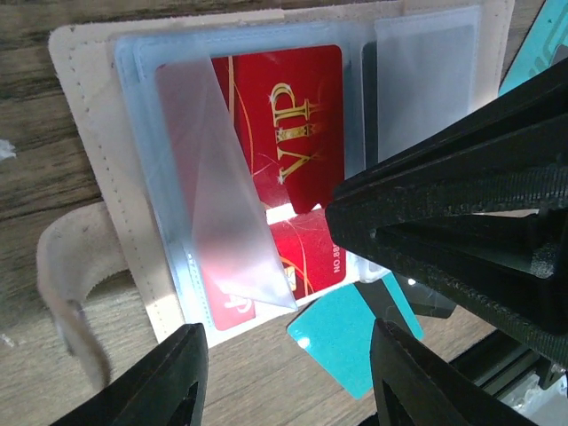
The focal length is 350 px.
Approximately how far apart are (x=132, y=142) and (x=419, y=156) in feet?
0.25

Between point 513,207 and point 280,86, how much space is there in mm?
66

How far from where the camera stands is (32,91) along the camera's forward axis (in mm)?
79

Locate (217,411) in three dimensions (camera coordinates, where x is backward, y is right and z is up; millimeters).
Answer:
(-145, -29, -82)

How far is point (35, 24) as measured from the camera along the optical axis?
7.5 centimetres

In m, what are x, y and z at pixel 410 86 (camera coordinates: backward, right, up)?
(-0.116, 0.041, 0.044)

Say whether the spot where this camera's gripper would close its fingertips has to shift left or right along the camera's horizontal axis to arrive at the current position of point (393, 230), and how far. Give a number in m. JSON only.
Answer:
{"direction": "right", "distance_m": 0.032}

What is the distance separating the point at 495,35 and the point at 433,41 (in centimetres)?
4.2

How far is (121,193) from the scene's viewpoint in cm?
9.1

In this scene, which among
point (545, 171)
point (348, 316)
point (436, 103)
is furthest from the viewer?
point (348, 316)

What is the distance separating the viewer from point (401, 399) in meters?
0.07

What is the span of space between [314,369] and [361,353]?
0.095ft

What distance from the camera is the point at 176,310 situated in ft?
0.38

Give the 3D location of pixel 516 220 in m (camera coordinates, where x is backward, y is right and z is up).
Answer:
(-0.110, 0.073, -0.001)

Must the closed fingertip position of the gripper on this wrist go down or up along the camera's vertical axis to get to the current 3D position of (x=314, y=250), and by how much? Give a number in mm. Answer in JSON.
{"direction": "up", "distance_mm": 22}

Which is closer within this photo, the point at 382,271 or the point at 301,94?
the point at 301,94

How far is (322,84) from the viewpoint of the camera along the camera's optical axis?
10.3cm

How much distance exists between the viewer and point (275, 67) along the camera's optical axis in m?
0.10

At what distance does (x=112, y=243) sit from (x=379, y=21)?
103mm

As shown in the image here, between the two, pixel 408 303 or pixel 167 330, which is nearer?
pixel 167 330

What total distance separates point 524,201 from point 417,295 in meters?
0.13

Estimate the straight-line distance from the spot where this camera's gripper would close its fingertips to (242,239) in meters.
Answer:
0.03

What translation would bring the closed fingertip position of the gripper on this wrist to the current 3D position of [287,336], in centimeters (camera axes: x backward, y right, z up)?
(-5.4, 0.0, -1.7)

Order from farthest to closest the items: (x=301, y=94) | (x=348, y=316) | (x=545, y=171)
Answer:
1. (x=348, y=316)
2. (x=301, y=94)
3. (x=545, y=171)

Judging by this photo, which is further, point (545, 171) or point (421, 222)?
point (421, 222)

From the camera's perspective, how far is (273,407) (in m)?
0.16

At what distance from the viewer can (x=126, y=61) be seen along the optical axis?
80mm
